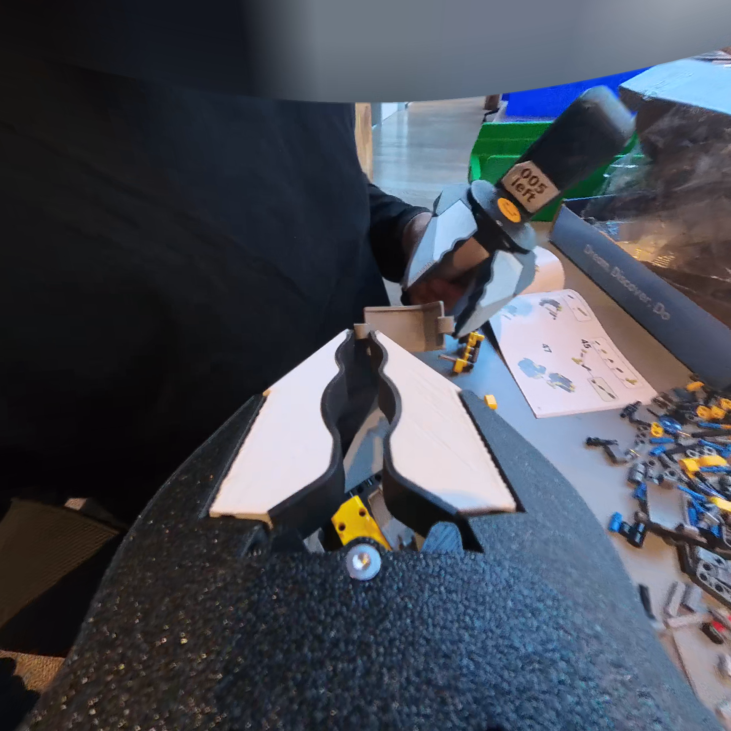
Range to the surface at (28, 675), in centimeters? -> 22.2 centimeters
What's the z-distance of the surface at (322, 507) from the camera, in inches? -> 2.8 inches
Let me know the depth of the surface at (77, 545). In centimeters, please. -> 27.2 centimeters
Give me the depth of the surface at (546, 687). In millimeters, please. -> 39 millimeters
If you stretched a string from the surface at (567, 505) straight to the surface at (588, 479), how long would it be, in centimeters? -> 24.1 centimeters
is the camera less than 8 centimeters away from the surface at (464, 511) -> Yes
